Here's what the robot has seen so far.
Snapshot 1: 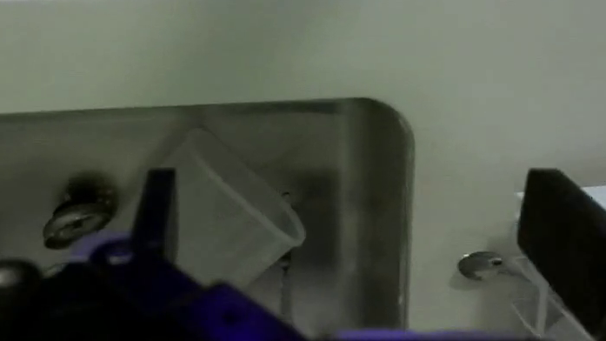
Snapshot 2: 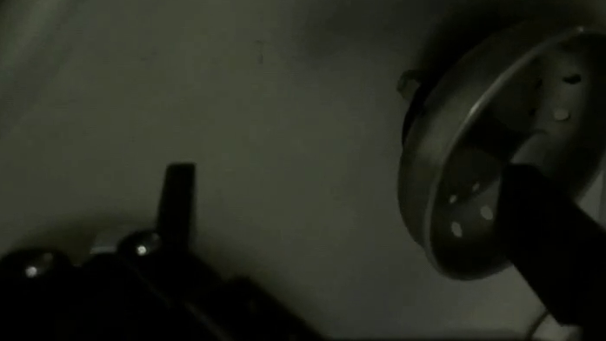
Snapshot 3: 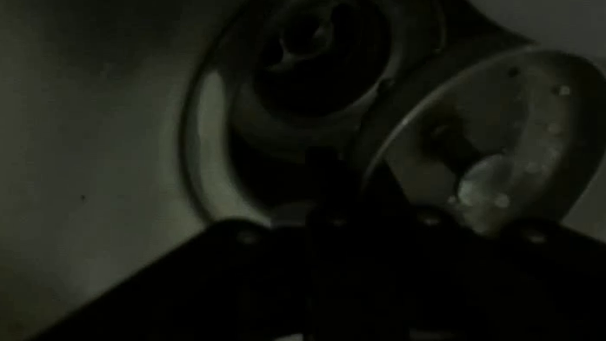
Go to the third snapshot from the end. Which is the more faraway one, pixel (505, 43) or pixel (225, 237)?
Pixel (225, 237).
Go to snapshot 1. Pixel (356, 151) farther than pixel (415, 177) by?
5.0 inches.
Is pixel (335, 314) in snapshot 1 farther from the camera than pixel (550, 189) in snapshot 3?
Yes.
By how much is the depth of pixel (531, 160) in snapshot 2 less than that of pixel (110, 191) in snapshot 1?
20.3 inches.
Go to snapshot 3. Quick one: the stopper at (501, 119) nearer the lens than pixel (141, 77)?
No.
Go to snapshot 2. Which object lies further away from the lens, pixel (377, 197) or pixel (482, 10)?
Pixel (377, 197).
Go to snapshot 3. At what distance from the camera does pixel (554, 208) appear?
7.9 inches.
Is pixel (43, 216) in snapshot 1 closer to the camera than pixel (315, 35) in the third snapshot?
No.
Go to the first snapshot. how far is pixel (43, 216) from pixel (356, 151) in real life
14.4 inches.
